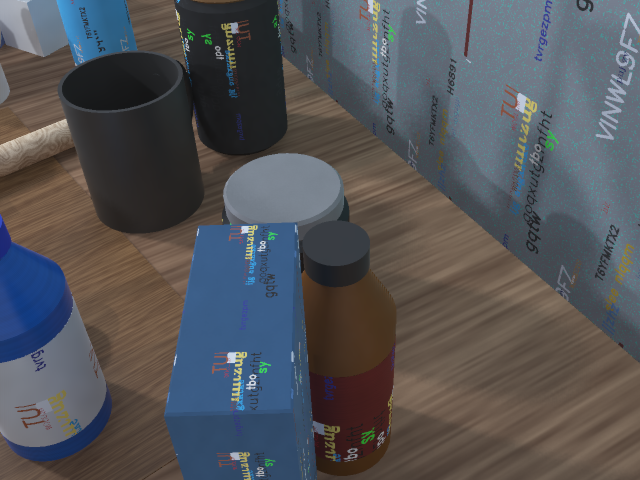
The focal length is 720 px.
Operator: Given the bottle at (347, 349) and the spot at pixel (143, 187), return the one closer to the camera.
1: the spot at pixel (143, 187)
2: the bottle at (347, 349)
Robot: 2: the bottle at (347, 349)
Operator: Work out how far the box at (243, 359) is from the mug at (136, 142).
1: 199 mm
2: 128 mm
3: 312 mm
Robot: 3: 312 mm
Operator: Between the box at (243, 359) and the mug at (136, 142), which is at greater depth?
1: the box
2: the mug
Robot: 2: the mug
Operator: How far is it from the spot at pixel (235, 216) over to the bottle at (347, 349)?
1: 247 mm
2: 130 mm
Robot: 2: 130 mm
